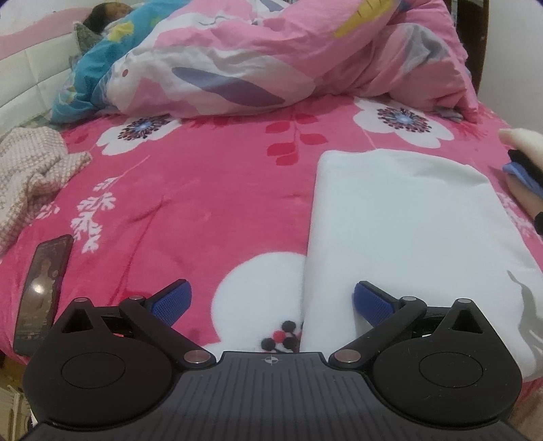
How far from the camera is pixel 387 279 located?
0.166 meters

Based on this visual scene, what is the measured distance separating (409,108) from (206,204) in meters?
0.522

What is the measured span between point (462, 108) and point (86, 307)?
29.77 inches

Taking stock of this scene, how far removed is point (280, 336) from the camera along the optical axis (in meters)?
0.167

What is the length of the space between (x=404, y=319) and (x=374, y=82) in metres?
0.576

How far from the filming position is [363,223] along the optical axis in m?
0.202

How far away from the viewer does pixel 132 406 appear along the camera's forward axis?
1.50 inches

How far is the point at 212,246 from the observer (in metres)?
0.232

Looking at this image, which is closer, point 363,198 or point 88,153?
point 363,198

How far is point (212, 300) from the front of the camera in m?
0.190

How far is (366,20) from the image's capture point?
355 millimetres

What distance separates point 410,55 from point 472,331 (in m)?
0.580

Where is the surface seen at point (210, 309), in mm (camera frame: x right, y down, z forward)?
(-48, 68, 184)

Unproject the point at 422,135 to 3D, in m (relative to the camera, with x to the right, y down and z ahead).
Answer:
(0.289, -0.167, 0.405)

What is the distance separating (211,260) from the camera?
0.722 ft

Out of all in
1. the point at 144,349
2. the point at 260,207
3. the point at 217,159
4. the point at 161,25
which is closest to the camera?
the point at 144,349

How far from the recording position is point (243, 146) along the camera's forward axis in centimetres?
38.1

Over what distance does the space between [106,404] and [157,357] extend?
22 mm

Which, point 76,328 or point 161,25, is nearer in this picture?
point 76,328

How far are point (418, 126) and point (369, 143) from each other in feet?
0.545

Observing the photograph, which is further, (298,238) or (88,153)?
(88,153)

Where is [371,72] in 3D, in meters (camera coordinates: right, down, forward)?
(0.231, -0.347, 0.481)

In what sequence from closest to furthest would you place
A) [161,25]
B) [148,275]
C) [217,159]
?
[148,275], [217,159], [161,25]
